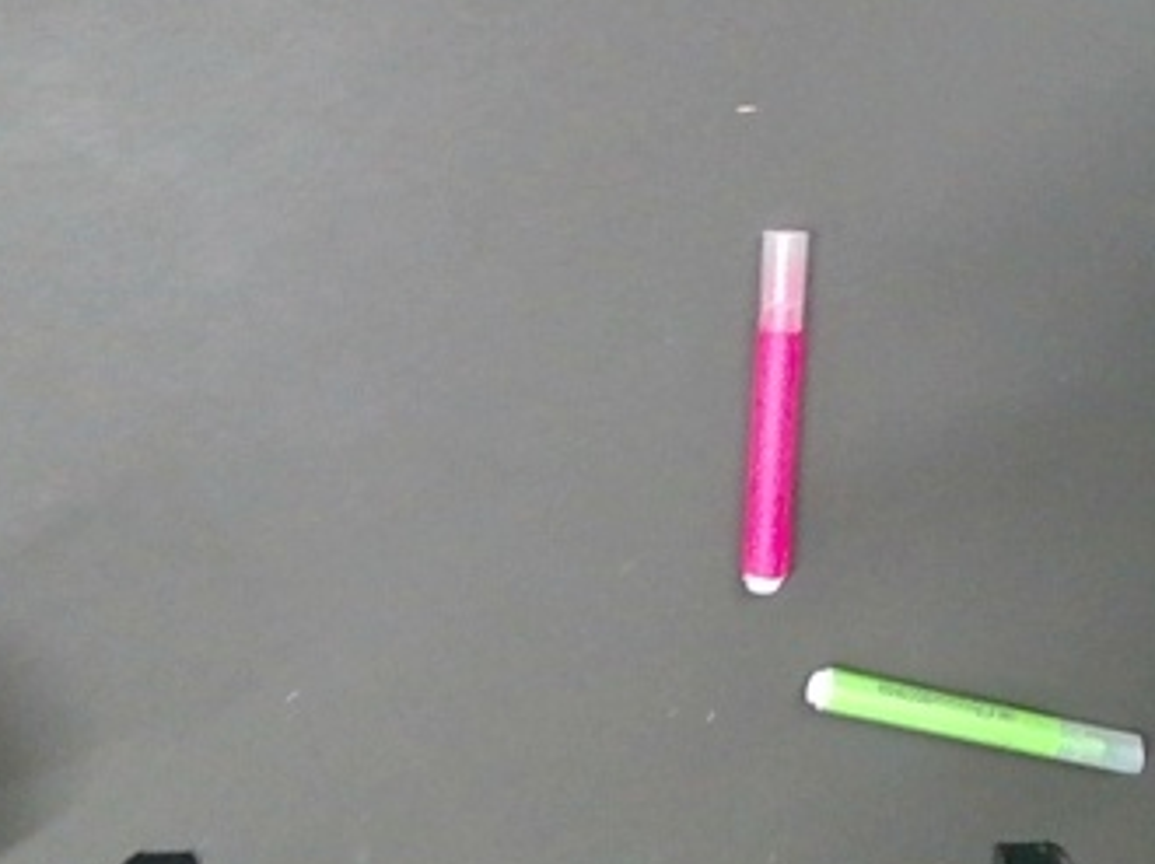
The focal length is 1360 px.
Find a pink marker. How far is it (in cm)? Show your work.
Location: (775, 400)
Edge pixels: (764, 593), (786, 234)
Apparent size = √((786 - 764)² + (593 - 234)²) = 360 px
Real size ≈ 13.3 cm
Depth = focal length · real size / apparent size = 1360 · 13.3 / 360 = 50.2 cm
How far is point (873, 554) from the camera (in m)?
0.513
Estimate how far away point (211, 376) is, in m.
0.488
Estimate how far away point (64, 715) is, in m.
0.512
